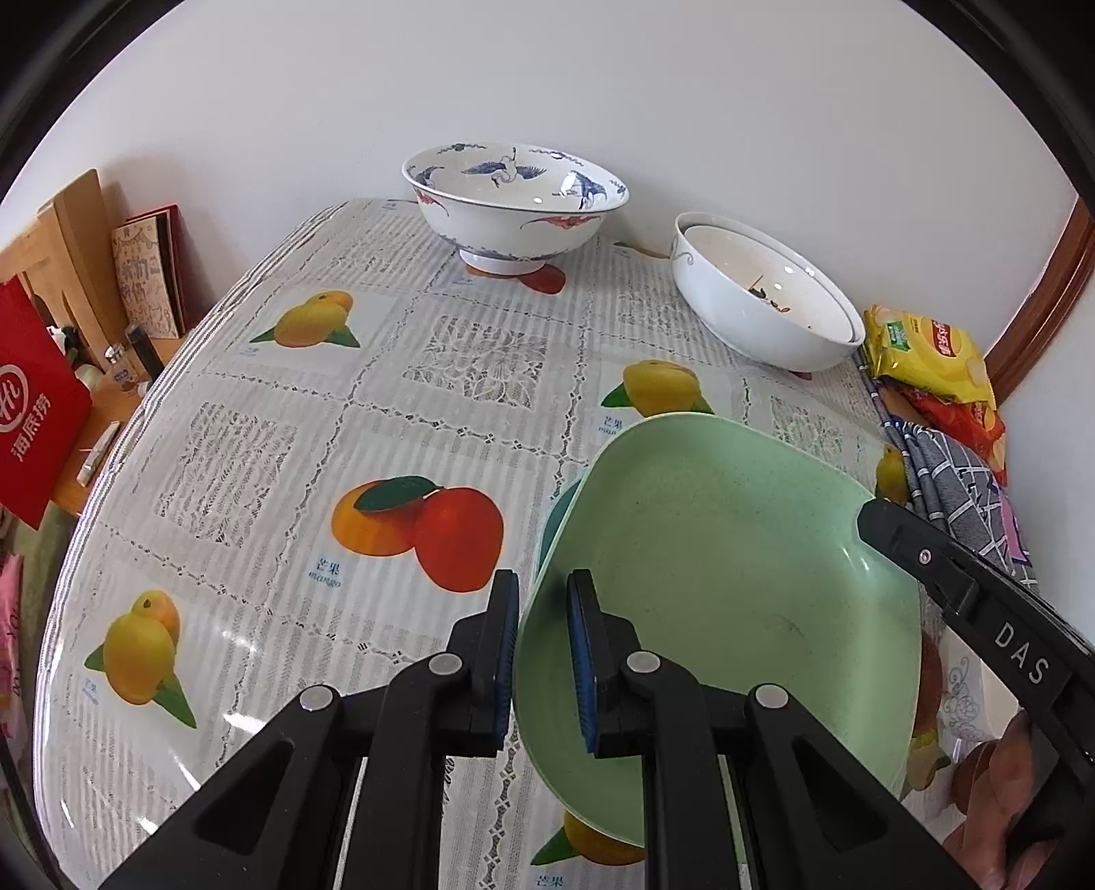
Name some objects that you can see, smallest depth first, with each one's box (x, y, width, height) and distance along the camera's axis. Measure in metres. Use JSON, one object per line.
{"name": "white bowl", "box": [402, 143, 227, 132], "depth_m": 0.224}
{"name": "white bowl", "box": [671, 213, 194, 159], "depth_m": 0.278}

